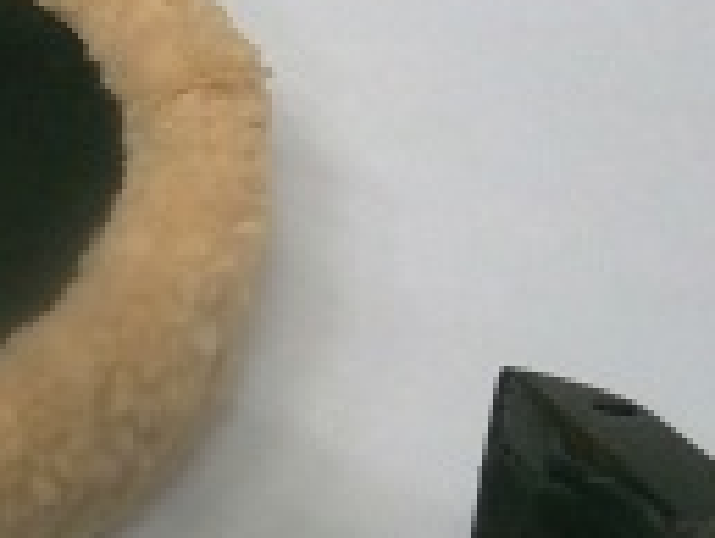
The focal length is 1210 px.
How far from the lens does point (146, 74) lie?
0.564ft

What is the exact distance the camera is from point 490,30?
0.23 metres

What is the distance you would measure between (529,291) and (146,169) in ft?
0.21

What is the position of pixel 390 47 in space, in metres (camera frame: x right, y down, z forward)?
(0.004, -0.039, 0.227)

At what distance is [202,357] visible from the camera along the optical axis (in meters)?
0.15

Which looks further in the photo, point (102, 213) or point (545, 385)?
point (102, 213)

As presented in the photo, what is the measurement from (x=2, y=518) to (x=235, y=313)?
41 mm

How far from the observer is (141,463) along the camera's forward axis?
142 mm

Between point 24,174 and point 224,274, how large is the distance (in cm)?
3.2

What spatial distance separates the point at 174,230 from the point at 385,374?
43mm

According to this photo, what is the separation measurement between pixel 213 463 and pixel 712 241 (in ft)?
0.29

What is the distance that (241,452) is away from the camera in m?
0.17

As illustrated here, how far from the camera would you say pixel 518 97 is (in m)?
0.22

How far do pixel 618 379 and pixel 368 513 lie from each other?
0.143 feet

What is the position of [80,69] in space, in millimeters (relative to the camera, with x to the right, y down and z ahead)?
(-40, -29, 175)

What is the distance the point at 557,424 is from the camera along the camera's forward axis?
95 millimetres

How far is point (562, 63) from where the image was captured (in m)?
0.23

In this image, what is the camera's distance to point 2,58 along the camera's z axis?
17.5cm

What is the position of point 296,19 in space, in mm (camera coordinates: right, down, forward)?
(-12, -45, 229)
